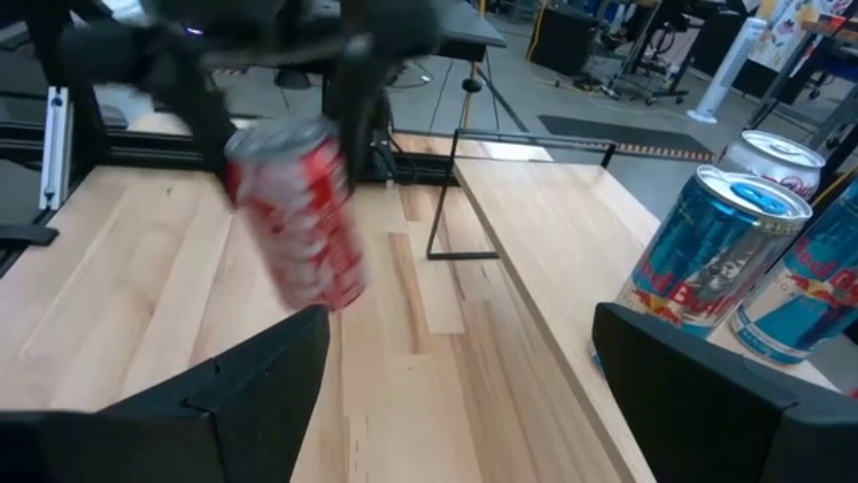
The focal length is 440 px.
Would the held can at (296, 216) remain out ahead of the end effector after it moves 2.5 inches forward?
yes

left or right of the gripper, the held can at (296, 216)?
left

